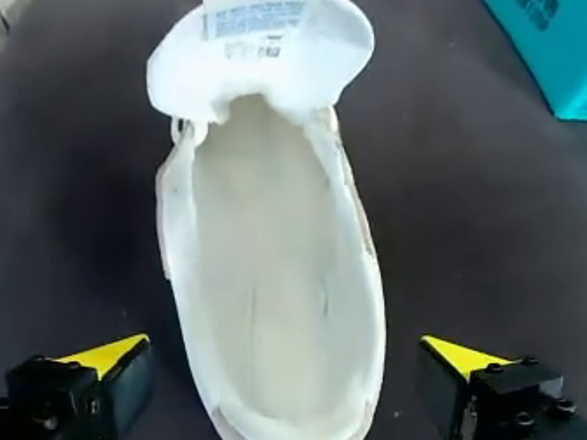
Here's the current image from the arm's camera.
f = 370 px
What depth would a depth sensor at the camera report for the spot at pixel (374, 437)? (Unit: cm)
19.7
Hey, which is nearer the camera, the spot at pixel (526, 266) or the spot at pixel (568, 119)?
spot at pixel (526, 266)
Not the pixel distance, the real one: how far is the spot at pixel (517, 145) from the spot at pixel (374, 437)? (Unit: cm)
26.3
Does the camera see the spot at pixel (177, 234) from a shorter distance than the spot at pixel (144, 166)?
Yep.
